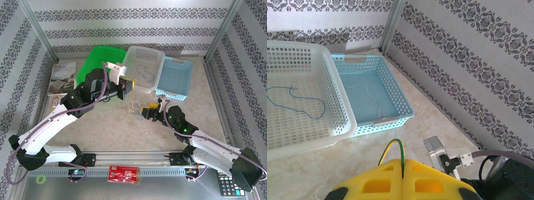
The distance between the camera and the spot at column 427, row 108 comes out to 28.3 in.
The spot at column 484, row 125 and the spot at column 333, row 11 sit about 27.7 in from each other.
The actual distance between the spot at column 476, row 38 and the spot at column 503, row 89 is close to 8.0 in.
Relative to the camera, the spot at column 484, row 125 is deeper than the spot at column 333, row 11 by 3.7 in.
